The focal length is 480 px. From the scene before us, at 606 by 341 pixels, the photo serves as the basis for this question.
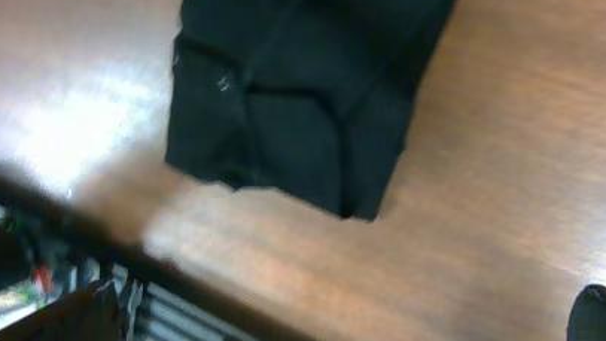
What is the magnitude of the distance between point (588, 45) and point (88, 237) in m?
0.442

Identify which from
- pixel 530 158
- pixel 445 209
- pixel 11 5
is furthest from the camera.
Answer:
pixel 11 5

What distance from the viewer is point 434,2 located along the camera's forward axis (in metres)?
0.255

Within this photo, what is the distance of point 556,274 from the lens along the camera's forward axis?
0.295 m

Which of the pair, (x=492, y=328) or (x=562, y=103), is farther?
(x=492, y=328)

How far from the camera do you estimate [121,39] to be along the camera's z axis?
0.397 metres

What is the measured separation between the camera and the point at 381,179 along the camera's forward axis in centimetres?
29.5

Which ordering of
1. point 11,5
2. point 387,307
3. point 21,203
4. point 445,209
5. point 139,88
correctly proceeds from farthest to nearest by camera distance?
point 21,203 → point 11,5 → point 139,88 → point 387,307 → point 445,209

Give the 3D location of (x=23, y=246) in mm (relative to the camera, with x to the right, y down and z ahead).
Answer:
(-249, 67, 462)

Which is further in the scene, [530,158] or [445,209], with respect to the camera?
[445,209]

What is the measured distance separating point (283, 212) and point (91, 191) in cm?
19.8

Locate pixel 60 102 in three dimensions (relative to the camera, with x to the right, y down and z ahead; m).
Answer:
(-0.216, -0.062, 0.447)

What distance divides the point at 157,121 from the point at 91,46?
86 millimetres

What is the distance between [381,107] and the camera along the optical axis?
27.4 cm

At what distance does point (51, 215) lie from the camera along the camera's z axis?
1.620 feet

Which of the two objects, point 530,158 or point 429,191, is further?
point 429,191

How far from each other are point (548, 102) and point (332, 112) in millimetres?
127

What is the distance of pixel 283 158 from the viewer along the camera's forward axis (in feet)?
0.982

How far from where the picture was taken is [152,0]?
1.225 ft

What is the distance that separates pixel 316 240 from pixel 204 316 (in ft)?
0.402

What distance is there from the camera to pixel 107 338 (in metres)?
0.097

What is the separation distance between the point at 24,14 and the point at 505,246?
17.33 inches

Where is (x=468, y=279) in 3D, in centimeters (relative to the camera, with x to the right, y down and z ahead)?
(11.1, 7.3, 32.1)
